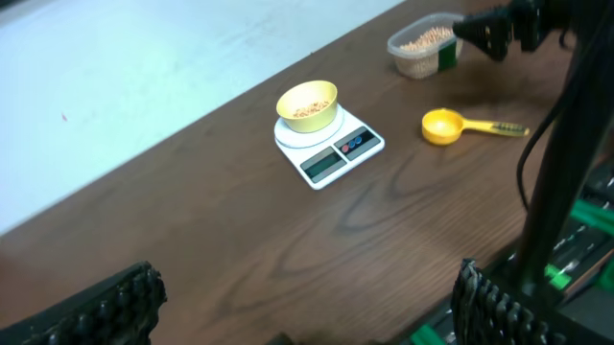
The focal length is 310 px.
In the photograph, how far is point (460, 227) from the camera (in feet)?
1.34

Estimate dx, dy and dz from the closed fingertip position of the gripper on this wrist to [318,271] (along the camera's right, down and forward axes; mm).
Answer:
(12, 102, 333)

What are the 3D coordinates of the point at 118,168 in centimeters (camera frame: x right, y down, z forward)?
(-49.8, -1.2, 80.6)

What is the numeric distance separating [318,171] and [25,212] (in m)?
0.76

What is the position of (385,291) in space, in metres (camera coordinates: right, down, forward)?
(0.092, 0.146, 0.382)

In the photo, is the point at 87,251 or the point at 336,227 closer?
the point at 336,227

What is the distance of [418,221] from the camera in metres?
0.43

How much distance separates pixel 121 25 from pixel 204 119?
27.6cm

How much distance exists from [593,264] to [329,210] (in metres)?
0.32

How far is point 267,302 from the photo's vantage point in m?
0.42

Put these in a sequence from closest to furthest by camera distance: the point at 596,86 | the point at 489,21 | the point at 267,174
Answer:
the point at 596,86 < the point at 489,21 < the point at 267,174

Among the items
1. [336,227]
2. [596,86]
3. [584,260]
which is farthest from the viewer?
[336,227]

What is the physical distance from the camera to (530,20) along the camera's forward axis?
354mm

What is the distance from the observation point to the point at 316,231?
0.47m

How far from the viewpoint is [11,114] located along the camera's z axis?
0.66m

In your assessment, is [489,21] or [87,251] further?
[87,251]

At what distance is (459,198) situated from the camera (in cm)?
43.7

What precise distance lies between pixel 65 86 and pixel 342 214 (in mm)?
668

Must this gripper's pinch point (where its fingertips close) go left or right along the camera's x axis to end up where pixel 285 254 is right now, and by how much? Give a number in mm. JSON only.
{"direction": "left", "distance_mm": 36}

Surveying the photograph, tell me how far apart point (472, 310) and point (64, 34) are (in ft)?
2.76

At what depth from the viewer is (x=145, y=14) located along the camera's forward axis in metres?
0.68

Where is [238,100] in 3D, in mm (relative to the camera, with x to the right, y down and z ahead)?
(-197, -200, 857)

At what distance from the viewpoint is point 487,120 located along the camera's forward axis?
521 mm

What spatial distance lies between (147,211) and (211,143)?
209 millimetres

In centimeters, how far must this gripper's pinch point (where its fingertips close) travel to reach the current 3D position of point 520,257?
26.2

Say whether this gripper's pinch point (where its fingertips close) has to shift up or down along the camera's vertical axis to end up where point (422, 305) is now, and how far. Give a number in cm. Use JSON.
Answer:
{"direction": "down", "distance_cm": 11.9}

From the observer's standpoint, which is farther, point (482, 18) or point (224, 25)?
point (224, 25)
